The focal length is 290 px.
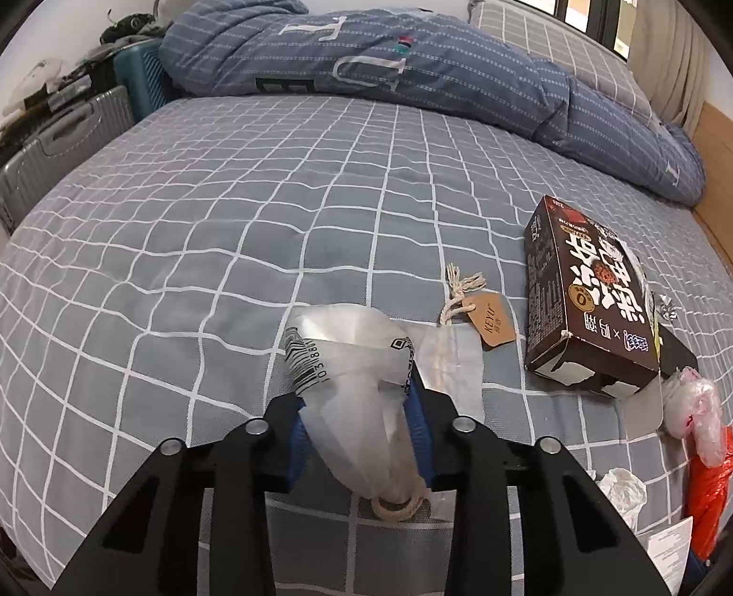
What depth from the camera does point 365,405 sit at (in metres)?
0.091

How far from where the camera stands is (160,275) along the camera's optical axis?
0.174 meters

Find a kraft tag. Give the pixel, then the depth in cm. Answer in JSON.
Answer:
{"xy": [490, 319], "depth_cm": 16.6}

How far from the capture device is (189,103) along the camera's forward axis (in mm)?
546

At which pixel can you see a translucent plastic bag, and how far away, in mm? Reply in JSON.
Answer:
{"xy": [357, 371], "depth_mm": 96}

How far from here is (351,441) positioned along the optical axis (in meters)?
0.086

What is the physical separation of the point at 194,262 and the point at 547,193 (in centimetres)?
43.5

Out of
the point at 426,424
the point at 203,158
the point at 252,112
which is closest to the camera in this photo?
the point at 426,424

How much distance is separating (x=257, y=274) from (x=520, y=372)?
17.8cm

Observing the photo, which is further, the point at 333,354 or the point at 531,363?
the point at 531,363

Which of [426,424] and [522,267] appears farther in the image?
[522,267]

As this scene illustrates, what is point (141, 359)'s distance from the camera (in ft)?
0.428

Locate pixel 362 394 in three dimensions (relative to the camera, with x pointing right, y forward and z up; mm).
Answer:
(-1, 92, -31)

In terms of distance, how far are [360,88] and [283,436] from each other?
0.680 metres

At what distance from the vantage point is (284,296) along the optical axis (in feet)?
0.568

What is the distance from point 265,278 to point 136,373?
0.337 ft

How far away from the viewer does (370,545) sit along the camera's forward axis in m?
0.087

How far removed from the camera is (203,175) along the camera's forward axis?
0.909 ft

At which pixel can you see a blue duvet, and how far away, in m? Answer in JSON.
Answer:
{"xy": [409, 63], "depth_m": 0.457}

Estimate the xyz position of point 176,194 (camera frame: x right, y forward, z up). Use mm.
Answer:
(-200, 247, 111)
